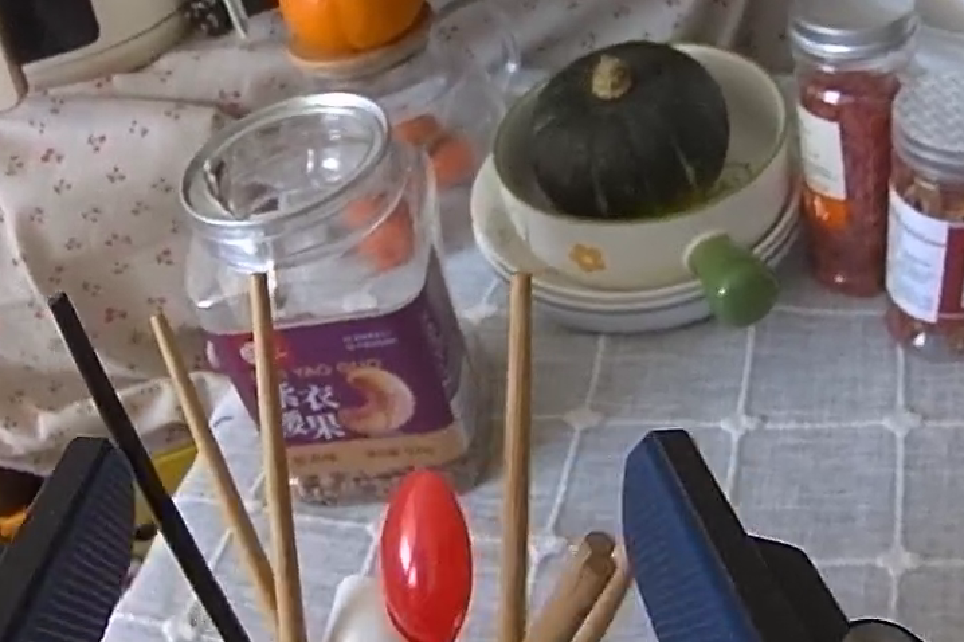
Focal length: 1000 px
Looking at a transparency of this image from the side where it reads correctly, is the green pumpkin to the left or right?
right
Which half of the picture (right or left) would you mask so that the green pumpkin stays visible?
left
